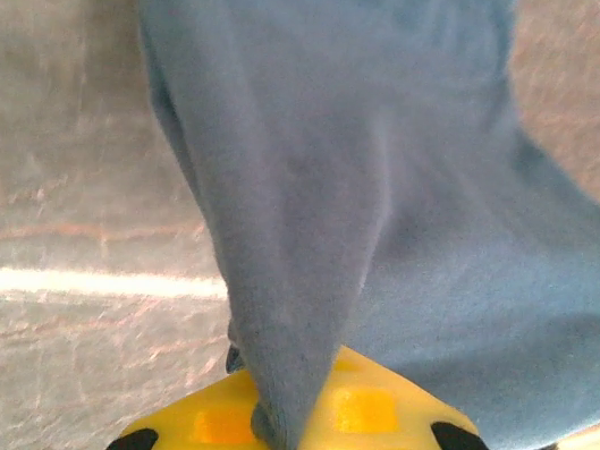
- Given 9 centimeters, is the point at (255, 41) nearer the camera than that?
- No
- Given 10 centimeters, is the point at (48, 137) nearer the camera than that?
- No
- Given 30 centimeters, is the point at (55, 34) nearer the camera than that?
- Yes
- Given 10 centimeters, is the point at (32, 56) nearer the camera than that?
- No
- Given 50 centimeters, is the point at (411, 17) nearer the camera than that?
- Yes
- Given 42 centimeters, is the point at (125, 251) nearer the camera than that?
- Yes
